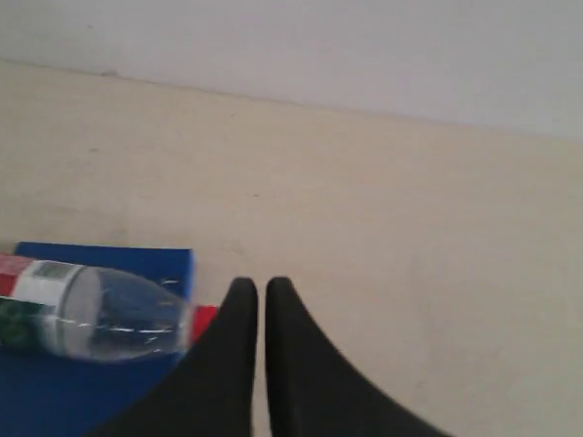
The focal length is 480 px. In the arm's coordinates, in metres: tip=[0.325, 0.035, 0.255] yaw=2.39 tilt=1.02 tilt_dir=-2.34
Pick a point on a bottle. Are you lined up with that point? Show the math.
Bottle: pixel (64, 309)
Going straight down, the gripper lands: below the picture
Error right in the picture ~ -0.120 m
Error up in the picture ~ 0.080 m
Picture right, in the arm's axes = (cos(yaw), sin(yaw)) = (cos(2.39), sin(2.39)) = (-0.731, 0.683)
Picture up, in the arm's axes = (-sin(yaw), cos(yaw)) = (-0.683, -0.731)
Move = error right * picture right + error up * picture up = -0.120 * (-0.731, 0.683) + 0.080 * (-0.683, -0.731) = (0.033, -0.140) m
New position = tip + move = (0.325, 0.035) + (0.033, -0.140) = (0.358, -0.105) m
Distance to move = sqrt(0.033**2 + (-0.140)**2) = 0.144 m
Lined up (within 0.02 m)? 0.144 >= 0.02, so no
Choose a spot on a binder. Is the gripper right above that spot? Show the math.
Binder: pixel (46, 398)
Going straight down, the gripper lands: below the picture
Error right in the picture ~ -0.138 m
Error up in the picture ~ 0.041 m
Picture right, in the arm's axes = (cos(yaw), sin(yaw)) = (cos(2.39), sin(2.39)) = (-0.731, 0.683)
Picture up, in the arm's axes = (-sin(yaw), cos(yaw)) = (-0.683, -0.731)
Move = error right * picture right + error up * picture up = -0.138 * (-0.731, 0.683) + 0.041 * (-0.683, -0.731) = (0.073, -0.124) m
New position = tip + move = (0.325, 0.035) + (0.073, -0.124) = (0.398, -0.089) m
Distance to move = sqrt(0.073**2 + (-0.124)**2) = 0.144 m
Lined up (within 0.02 m)? 0.144 >= 0.02, so no
